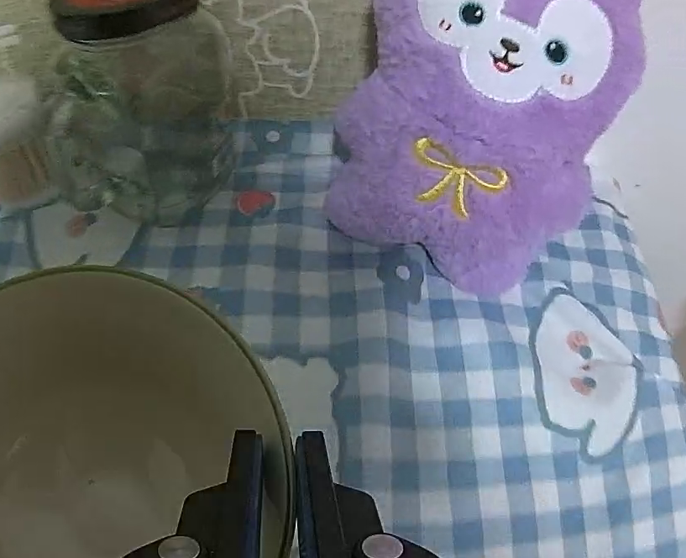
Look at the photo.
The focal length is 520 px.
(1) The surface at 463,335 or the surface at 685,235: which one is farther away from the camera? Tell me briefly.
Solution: The surface at 685,235 sits farther back.
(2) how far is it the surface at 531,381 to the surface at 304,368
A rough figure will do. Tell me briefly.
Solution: roughly 12 cm
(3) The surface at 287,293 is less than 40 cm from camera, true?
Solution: Yes.
